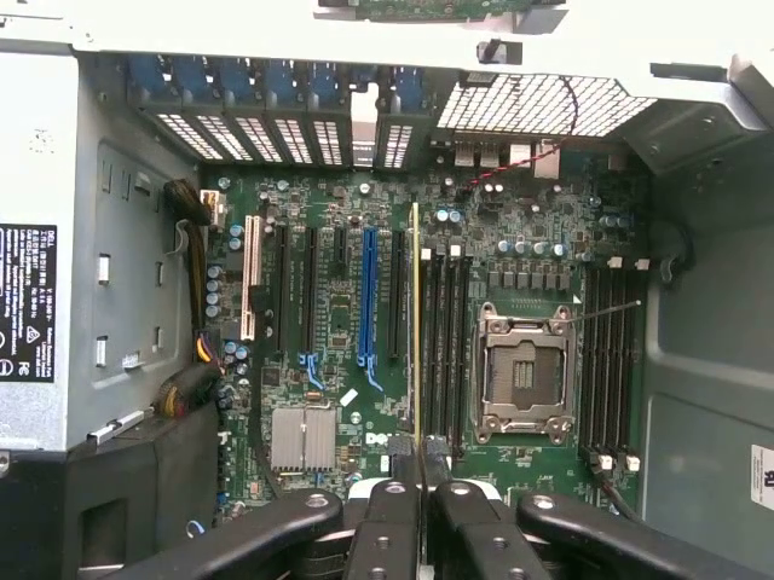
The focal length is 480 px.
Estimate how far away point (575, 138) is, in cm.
31.6
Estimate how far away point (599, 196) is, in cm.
35.2
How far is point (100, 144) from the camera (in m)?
0.21
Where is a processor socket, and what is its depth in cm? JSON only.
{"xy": [523, 373], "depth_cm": 34.6}
